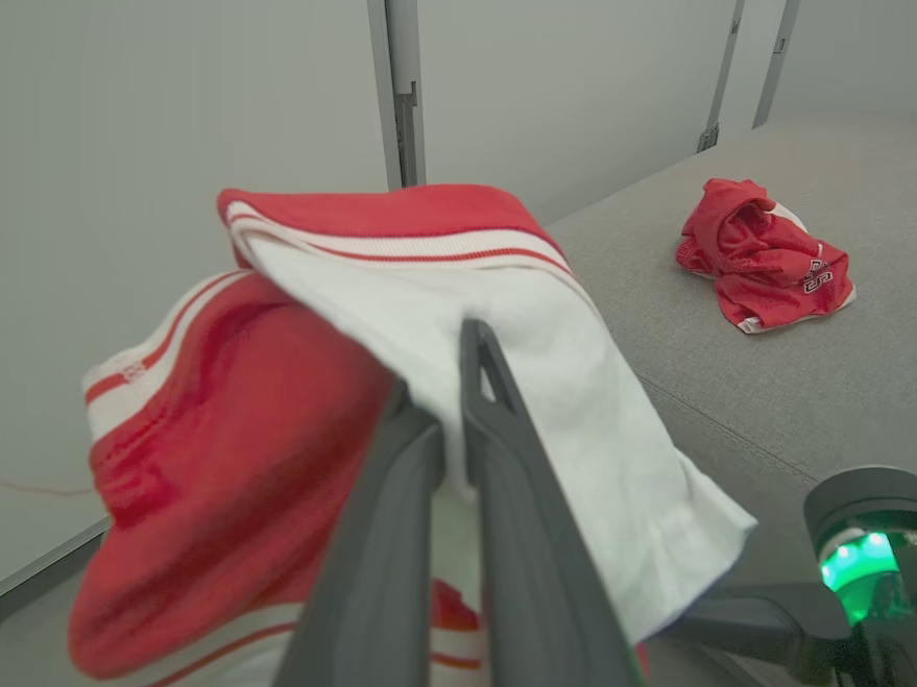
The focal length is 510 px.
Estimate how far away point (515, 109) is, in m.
0.882
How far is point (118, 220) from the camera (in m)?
0.522
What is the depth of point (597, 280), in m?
0.546
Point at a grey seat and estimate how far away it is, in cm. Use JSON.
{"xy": [914, 381], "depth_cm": 40.1}
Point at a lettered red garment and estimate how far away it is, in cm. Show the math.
Position in the image: (780, 271)
Endpoints: (692, 211), (822, 315)
Size in pixels = √((822 - 692)² + (315 - 211)²) = 166 px
Real size ≈ 14.9 cm
Depth = focal length · real size / size in pixels = 510 · 14.9 / 166 = 45.8 cm
